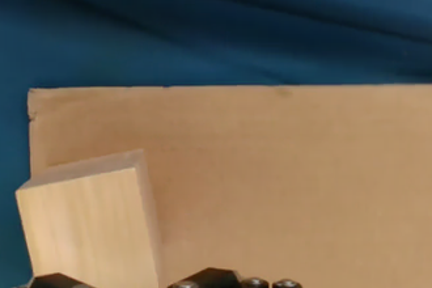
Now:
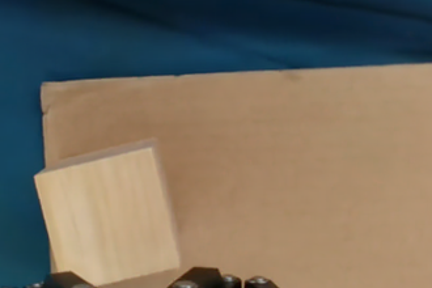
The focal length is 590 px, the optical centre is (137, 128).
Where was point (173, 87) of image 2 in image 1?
[162, 98]
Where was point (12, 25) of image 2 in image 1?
[2, 29]
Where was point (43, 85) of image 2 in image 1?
[31, 92]
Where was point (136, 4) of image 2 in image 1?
[128, 13]
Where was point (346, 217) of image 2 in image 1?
[332, 236]
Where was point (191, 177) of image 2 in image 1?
[177, 189]
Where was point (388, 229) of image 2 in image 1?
[374, 250]
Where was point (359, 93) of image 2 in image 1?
[351, 112]
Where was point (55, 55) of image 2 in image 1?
[44, 61]
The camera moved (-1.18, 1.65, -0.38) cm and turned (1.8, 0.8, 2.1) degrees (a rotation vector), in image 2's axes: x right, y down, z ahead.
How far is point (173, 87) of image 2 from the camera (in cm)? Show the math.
In image 1: (162, 98)
Lens distortion: small
With the camera's turn undone = (162, 98) rotated by (-1.8, -0.8, -2.1) degrees = (153, 116)
Disparity in y = 116 - 87 = 29 px
Pixels from centre = 116 - 128 = -12 px
Depth = (focal length · move down - pixels from centre · move ahead) / disparity = (590 · 1.65 - (-12) · (-0.38)) / 29 = (973.5 - 4.56) / 29 = 968.94 / 29 = 33.4 cm
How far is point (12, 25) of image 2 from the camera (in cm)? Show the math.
In image 1: (2, 29)
Lens distortion: small
With the camera's turn undone = (2, 29) rotated by (-1.8, -0.8, -2.1) degrees = (-9, 53)
Disparity in y = 53 - 25 = 28 px
Pixels from centre = 53 - 128 = -75 px
Depth = (focal length · move down - pixels from centre · move ahead) / disparity = (590 · 1.65 - (-75) · (-0.38)) / 28 = (973.5 - 28.5) / 28 = 945 / 28 = 33.8 cm
